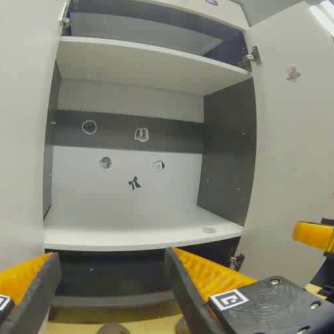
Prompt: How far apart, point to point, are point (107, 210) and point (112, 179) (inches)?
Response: ~4.3 in.

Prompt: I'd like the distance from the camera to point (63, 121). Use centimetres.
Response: ~55.7 cm.

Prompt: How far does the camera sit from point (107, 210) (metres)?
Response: ~0.624 m.

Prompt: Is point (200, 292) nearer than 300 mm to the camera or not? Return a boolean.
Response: True

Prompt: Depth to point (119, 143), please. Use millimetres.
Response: ~622 mm.

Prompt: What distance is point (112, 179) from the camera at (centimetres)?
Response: ~62.3 cm.

